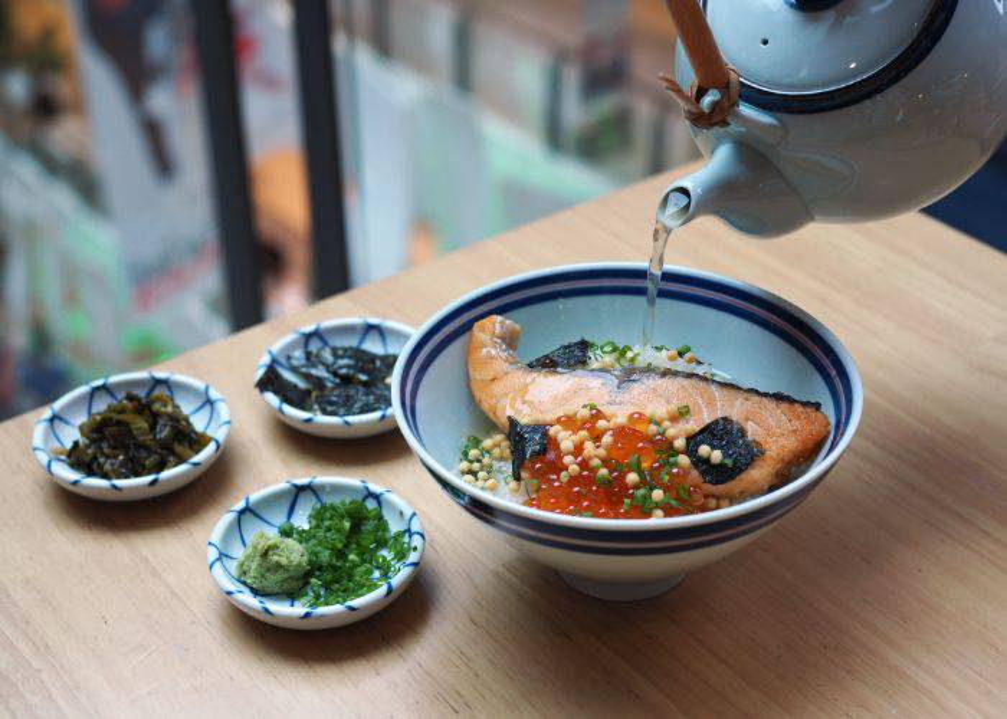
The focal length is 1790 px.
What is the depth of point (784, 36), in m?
0.633
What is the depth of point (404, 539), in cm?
67.5
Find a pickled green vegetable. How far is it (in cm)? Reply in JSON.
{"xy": [135, 439], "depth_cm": 71.1}
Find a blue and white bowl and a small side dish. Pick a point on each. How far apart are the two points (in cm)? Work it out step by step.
Blue and white bowl: at (617, 315), depth ≈ 72.3 cm
Small side dish: at (317, 552), depth ≈ 66.2 cm
Gap in the image plane ≈ 14.6 cm
Depth gap = 72.3 − 66.2 = 6.1 cm
Distance = √(gap in the image plane² + depth gap²) = √(14.6² + 6.1²) = 15.8 cm
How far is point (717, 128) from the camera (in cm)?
65.4
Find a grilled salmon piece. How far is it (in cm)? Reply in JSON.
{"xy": [649, 396], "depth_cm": 66.1}
